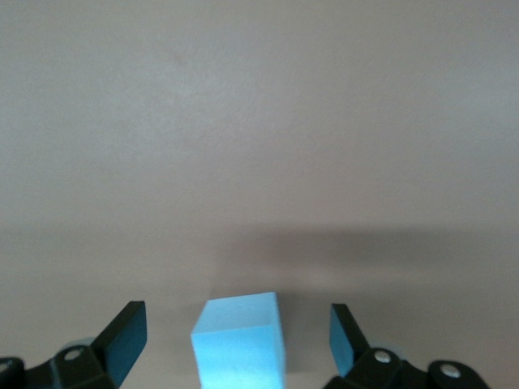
does the light blue block at <237, 335> fall within 10 centimetres of gripper tips
Write 1 for yes and 0 for no.
=> 1
